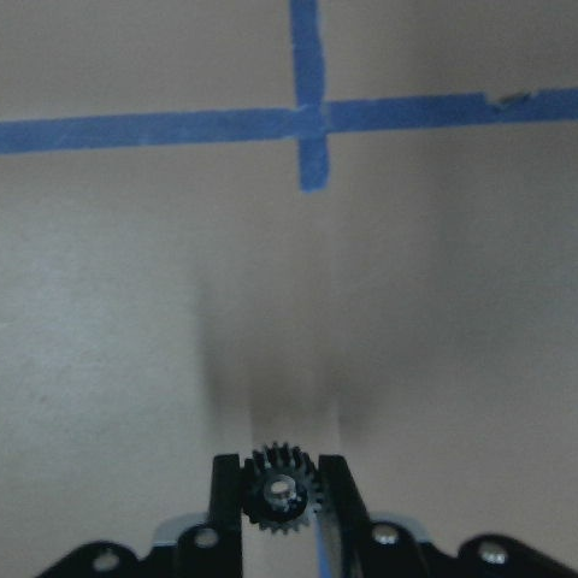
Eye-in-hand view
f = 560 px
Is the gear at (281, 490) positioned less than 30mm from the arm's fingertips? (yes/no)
Yes
